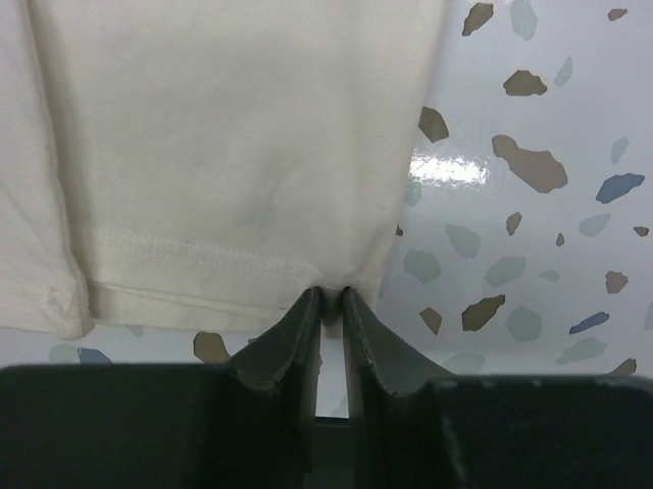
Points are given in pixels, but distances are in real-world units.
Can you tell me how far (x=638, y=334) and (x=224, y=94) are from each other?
7.36 inches

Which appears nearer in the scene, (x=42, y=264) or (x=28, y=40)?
(x=28, y=40)

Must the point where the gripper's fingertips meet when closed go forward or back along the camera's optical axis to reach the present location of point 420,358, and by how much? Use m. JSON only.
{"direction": "back", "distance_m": 0.064}

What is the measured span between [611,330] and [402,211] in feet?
0.348

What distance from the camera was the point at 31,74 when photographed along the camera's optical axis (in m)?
0.117

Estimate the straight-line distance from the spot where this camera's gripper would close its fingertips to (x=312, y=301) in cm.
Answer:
2.0

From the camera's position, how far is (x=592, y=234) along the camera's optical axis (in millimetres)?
146

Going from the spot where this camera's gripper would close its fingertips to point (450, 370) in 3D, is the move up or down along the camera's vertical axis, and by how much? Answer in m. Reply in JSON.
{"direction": "down", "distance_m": 0.034}

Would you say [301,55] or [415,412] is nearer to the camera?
[415,412]

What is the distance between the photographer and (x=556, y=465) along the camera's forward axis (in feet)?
0.095

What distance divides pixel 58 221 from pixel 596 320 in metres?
0.208

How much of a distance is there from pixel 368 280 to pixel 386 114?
0.195ft

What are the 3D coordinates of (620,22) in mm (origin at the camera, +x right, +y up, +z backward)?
(84, 67, -116)

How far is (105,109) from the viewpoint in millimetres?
124

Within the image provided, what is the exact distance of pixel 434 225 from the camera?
144 mm

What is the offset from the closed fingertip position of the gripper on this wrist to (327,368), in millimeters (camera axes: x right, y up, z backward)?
(-2, -33, -23)

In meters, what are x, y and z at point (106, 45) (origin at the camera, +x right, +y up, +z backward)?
(-0.067, 0.061, -0.117)

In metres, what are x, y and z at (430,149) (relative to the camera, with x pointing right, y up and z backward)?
(0.031, 0.033, -0.132)

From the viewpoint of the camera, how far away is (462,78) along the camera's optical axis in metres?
0.122

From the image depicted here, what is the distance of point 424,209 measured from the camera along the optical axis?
0.141 meters

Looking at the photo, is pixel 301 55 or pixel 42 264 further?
pixel 42 264

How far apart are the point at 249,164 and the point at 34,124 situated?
67 millimetres

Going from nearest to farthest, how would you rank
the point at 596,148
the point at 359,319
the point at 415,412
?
the point at 415,412, the point at 359,319, the point at 596,148

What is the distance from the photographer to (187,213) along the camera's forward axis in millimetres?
139

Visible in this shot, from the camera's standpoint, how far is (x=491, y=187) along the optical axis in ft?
0.452

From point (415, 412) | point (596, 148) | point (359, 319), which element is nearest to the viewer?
point (415, 412)

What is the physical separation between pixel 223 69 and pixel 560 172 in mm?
115
